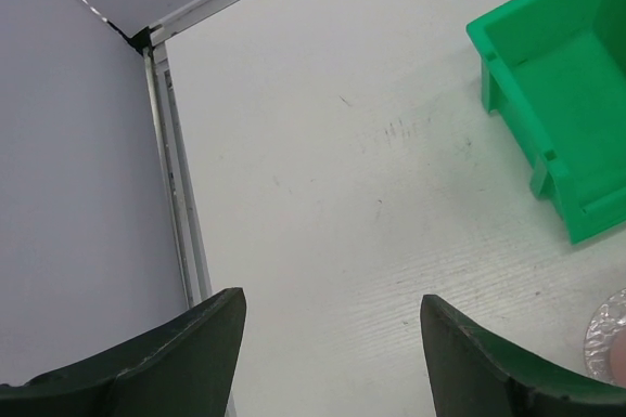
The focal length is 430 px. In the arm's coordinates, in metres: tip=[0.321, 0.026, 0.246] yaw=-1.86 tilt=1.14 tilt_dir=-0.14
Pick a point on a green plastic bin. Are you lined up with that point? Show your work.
Green plastic bin: pixel (589, 66)
Spot straight below the gripper: (425, 332)
Error right in the image: about 0.150 m
Error up in the image: about 0.223 m
Image right, in the arm's axes = (cos(yaw), sin(yaw)) = (cos(-1.86), sin(-1.86)) = (-0.285, -0.958)
Image up, in the arm's axes = (-sin(yaw), cos(yaw)) = (0.958, -0.285)
Move = error right * image right + error up * image up = 0.150 * (-0.285, -0.958) + 0.223 * (0.958, -0.285) = (0.171, -0.207) m
New position = tip + move = (0.321, 0.026) + (0.171, -0.207) = (0.492, -0.181) m
Distance to move = sqrt(0.171^2 + (-0.207)^2) = 0.268 m
Lined up (within 0.02 m)? 0.268 >= 0.02, so no
